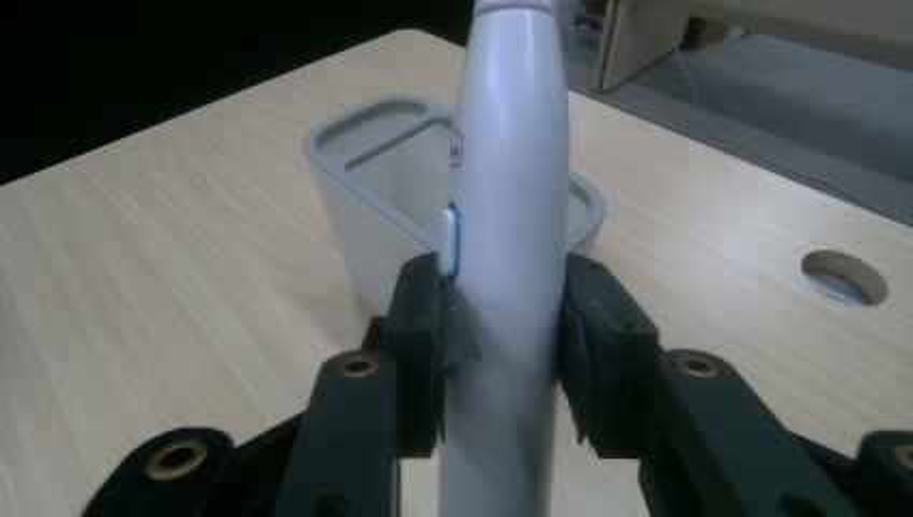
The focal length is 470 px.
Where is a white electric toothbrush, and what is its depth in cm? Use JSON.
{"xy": [502, 246], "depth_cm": 8.5}
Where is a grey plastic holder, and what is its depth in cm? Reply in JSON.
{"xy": [377, 149], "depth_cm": 23.1}
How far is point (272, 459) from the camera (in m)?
0.065
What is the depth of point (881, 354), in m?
0.271
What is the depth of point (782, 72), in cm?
173.4
